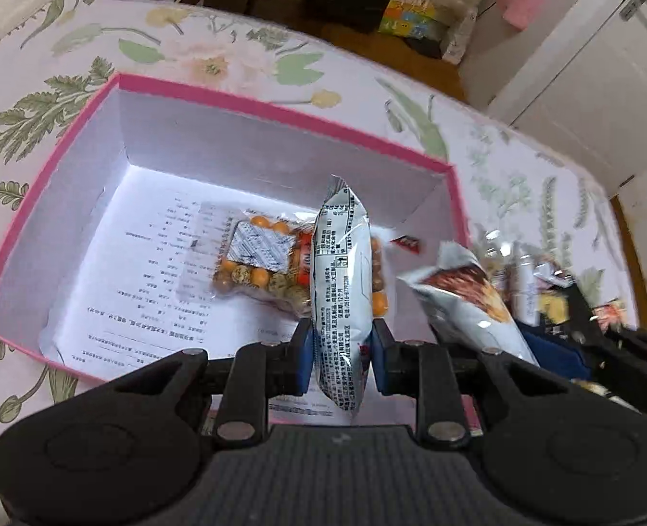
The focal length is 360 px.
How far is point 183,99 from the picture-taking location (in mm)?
238

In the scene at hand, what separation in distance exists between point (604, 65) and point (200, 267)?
1.579 meters

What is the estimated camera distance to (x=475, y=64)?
4.667 feet

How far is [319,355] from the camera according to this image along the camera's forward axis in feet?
0.459

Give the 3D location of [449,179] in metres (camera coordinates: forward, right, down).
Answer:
(0.278, 0.103, -0.068)

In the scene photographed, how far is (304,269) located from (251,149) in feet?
0.351

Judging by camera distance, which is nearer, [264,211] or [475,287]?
[475,287]

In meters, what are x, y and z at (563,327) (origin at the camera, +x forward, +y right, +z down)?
(0.338, 0.270, 0.077)

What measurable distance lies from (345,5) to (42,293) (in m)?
1.615

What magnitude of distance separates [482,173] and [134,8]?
60.3 centimetres

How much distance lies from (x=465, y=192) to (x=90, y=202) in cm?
41.6

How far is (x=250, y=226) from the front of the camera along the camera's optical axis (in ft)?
0.971

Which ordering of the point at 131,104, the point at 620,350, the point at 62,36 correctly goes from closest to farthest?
the point at 620,350 → the point at 131,104 → the point at 62,36

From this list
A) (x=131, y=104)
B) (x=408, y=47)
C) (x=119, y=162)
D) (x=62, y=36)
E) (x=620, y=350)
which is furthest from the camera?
(x=408, y=47)

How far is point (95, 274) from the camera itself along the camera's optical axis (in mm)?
251

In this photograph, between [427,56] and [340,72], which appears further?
[427,56]

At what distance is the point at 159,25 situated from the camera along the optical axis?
1.321 feet

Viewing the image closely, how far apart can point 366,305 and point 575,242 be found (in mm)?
512

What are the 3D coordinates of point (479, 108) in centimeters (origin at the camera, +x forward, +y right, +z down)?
(135.9, 67.7, -66.8)

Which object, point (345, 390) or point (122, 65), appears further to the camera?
point (122, 65)

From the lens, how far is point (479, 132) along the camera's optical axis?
516 millimetres

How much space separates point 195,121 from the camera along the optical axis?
0.842ft

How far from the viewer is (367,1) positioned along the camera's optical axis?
1270mm
